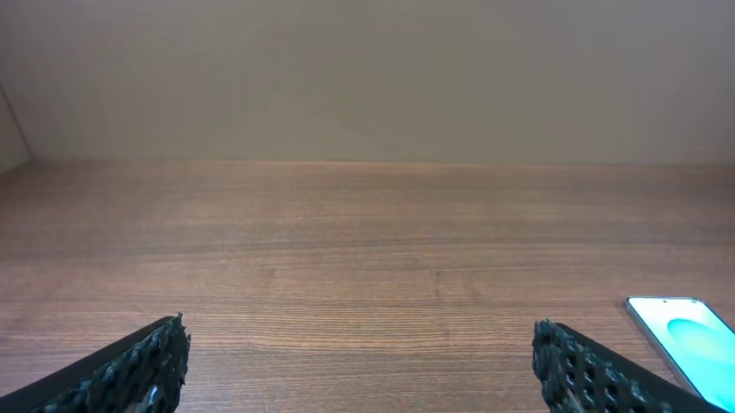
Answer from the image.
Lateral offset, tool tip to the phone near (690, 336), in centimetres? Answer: Approximately 27 cm to the right.
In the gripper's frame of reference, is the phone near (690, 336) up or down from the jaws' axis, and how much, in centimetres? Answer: The gripper should go 16 cm down.
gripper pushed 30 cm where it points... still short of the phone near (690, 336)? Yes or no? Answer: No
